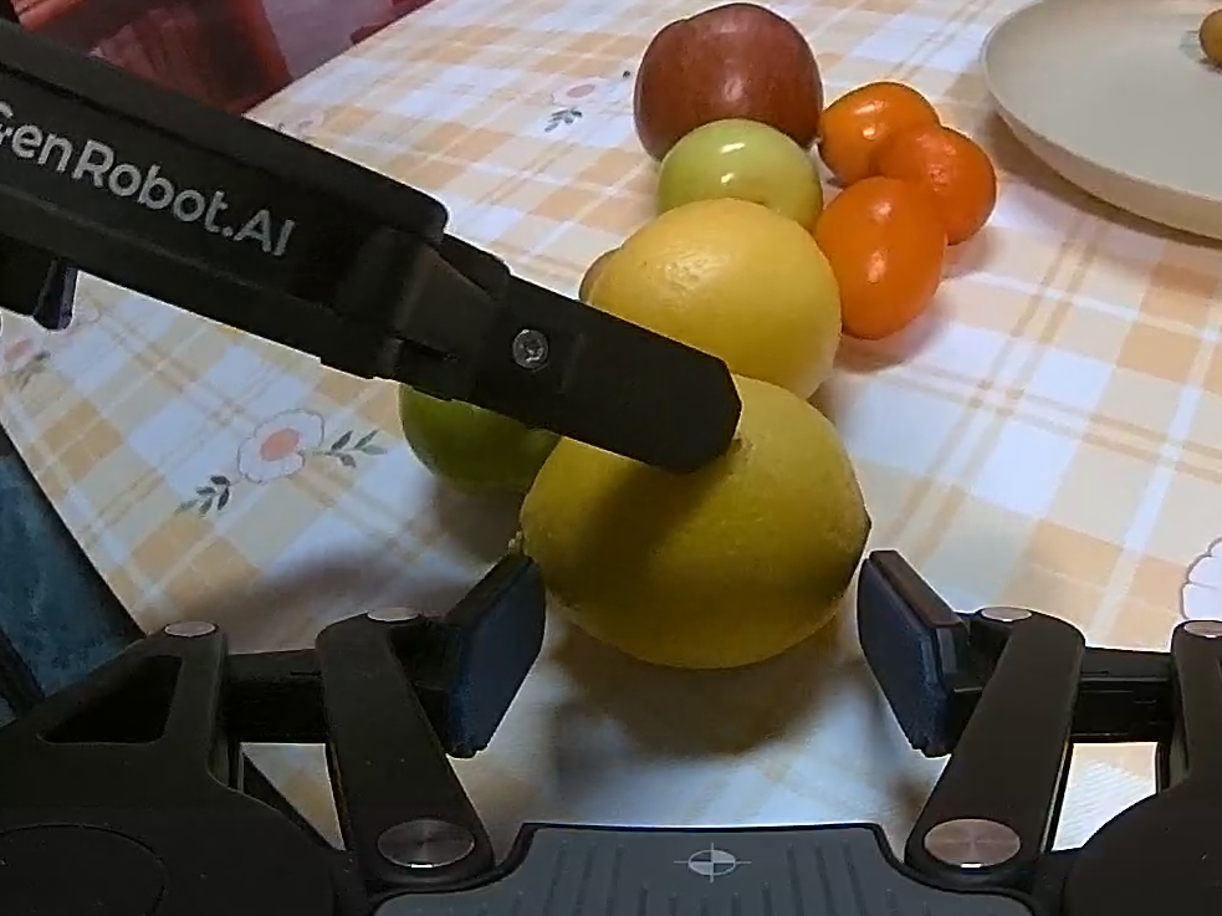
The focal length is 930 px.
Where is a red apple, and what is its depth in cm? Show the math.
Position in the image: (732, 60)
Endpoints: (634, 86), (818, 70)
Size in pixels = √((818 - 634)² + (86 - 70)²) = 185 px
Actual size ≈ 6.1 cm
Distance = focal length · actual size / size in pixels = 930 · 6.1 / 185 = 30.7 cm
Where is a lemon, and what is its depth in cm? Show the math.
Position in the image: (732, 279)
Endpoints: (633, 234), (838, 332)
Size in pixels = √((838 - 633)² + (332 - 234)²) = 227 px
Actual size ≈ 5.1 cm
Distance = focal length · actual size / size in pixels = 930 · 5.1 / 227 = 20.9 cm
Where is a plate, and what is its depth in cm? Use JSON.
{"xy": [1099, 77], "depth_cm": 33.0}
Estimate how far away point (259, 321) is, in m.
0.085
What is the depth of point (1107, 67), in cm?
33.4
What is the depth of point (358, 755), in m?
0.069
